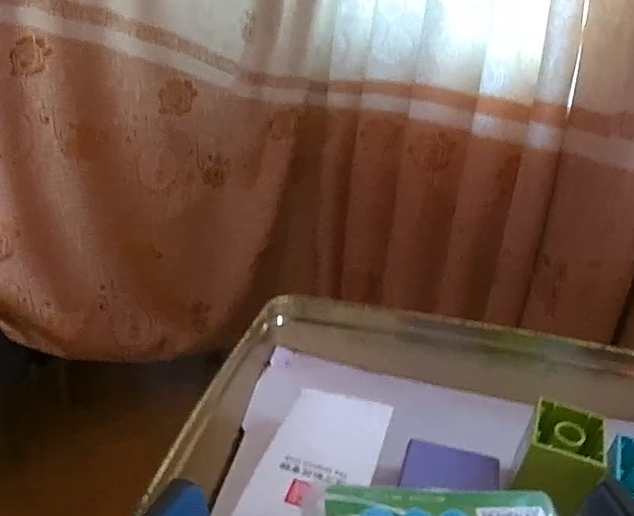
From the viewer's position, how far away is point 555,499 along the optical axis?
0.444 feet

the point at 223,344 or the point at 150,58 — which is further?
the point at 223,344

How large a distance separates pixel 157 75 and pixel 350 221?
0.519m

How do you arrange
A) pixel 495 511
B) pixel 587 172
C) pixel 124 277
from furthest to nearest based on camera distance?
pixel 124 277 → pixel 587 172 → pixel 495 511

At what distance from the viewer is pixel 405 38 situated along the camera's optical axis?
802mm

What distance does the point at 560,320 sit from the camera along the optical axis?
522mm

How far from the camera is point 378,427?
0.548ft

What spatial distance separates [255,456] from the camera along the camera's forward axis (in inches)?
7.13

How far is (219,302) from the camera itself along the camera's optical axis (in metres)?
1.068

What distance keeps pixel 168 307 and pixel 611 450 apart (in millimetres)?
946

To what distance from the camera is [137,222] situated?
87.1 cm

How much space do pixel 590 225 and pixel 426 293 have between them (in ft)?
1.271

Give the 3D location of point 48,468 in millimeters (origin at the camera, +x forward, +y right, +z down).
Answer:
(862, -657, 440)

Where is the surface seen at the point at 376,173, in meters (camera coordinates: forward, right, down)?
(0.913, 0.115, -0.172)

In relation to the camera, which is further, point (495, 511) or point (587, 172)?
point (587, 172)

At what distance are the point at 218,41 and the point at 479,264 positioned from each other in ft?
2.283

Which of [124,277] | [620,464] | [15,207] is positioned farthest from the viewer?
[124,277]

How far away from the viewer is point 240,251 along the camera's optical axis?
1068mm

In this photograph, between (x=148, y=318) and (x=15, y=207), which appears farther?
(x=148, y=318)

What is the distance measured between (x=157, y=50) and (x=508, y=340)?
834mm

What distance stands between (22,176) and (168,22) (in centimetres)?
38.1

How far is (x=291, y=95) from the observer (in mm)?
1044

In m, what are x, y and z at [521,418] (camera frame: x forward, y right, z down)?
(0.204, 0.103, 0.079)
